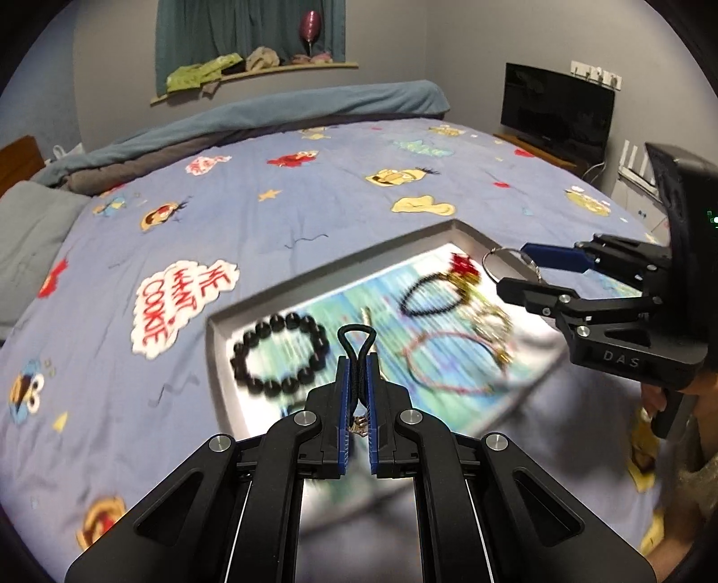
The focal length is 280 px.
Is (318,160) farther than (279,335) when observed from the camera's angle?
Yes

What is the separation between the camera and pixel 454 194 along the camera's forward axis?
43.9cm

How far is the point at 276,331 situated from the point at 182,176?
0.647 m

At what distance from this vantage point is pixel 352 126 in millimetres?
876

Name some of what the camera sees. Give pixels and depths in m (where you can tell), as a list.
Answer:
- grey jewelry tray (215, 341): 0.219 m
- pink bangle (448, 363)
- blue cartoon-print bedspread (269, 224): 0.385 m
- black cord bracelet (357, 338)
- black bead bracelet (280, 354)
- black monitor (556, 107): 0.924 m

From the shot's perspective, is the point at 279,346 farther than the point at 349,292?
No

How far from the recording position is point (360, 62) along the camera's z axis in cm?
162.9

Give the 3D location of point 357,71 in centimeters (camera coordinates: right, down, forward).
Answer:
(-1.3, -181.7, 168.3)

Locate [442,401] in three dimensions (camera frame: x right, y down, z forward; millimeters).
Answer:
(63, 79, 193)

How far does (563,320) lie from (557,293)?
0.066 ft

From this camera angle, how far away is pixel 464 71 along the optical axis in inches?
56.45

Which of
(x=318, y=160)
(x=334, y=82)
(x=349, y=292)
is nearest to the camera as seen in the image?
(x=349, y=292)

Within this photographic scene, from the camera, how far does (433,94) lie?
95.3cm

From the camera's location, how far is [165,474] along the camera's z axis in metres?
0.144

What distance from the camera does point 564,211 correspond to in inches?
16.17

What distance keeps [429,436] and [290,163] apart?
652 mm

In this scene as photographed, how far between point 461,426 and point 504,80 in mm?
1968

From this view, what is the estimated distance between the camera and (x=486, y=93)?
1.347 m
